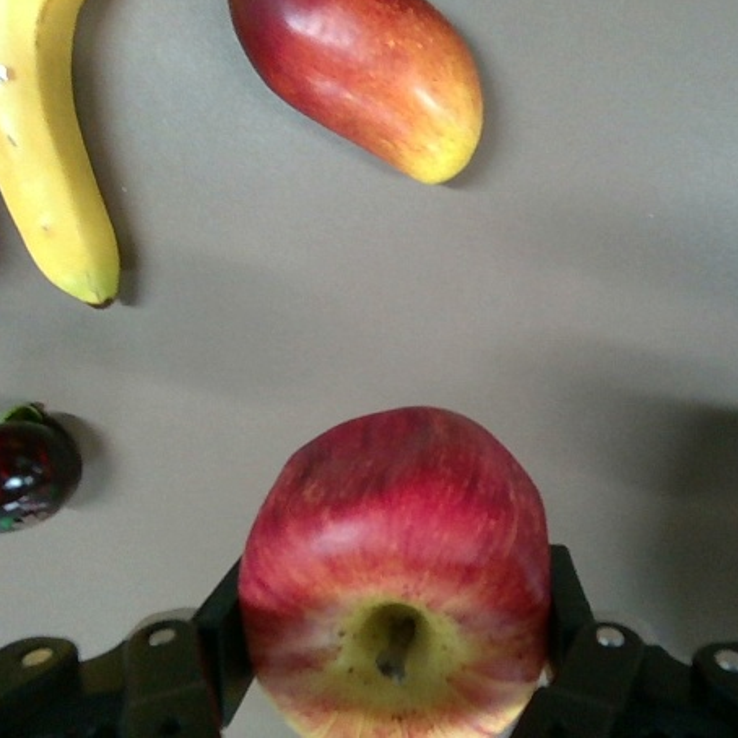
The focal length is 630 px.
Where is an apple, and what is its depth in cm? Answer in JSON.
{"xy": [395, 568], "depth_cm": 11.8}
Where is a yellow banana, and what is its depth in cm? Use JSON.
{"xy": [20, 5], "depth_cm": 25.9}
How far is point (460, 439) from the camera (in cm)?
13.9
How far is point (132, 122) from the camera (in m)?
0.303
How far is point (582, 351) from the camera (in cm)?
32.2
